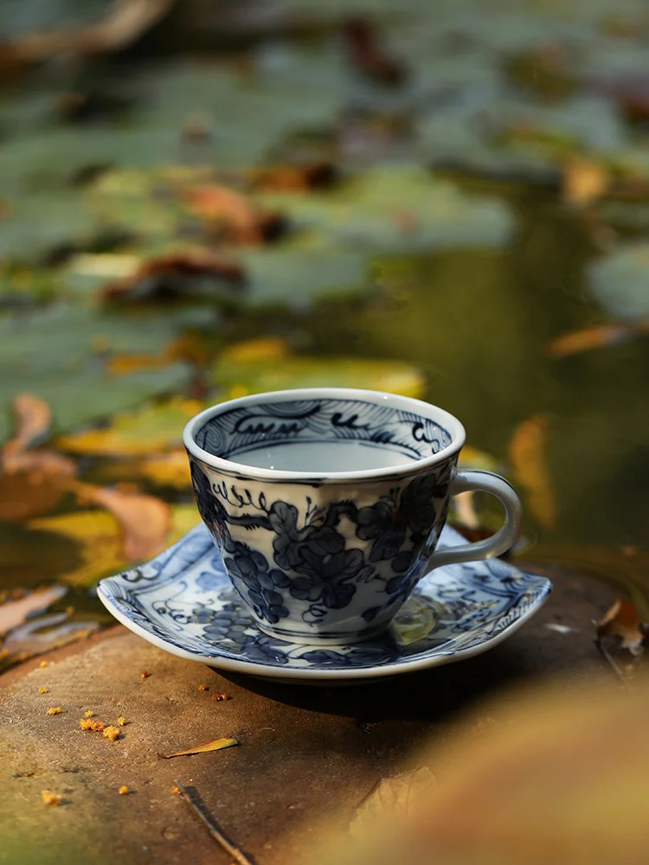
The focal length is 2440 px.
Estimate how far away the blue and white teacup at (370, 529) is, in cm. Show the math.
Opposite edges: (198, 512), (520, 512)
True size ≈ 10.4 cm
Apparent size = 520 − 198 = 322 px
Depth = focal length × true size ÷ apparent size = 2440 × 10.4 ÷ 322 = 78.8 cm
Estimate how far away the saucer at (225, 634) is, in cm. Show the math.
Opposite edges: (102, 580), (519, 629)
True size ≈ 13.8 cm
Apparent size = √((519 − 102)² + (629 − 580)²) = 420 px
Depth = focal length × true size ÷ apparent size = 2440 × 13.8 ÷ 420 = 80.2 cm
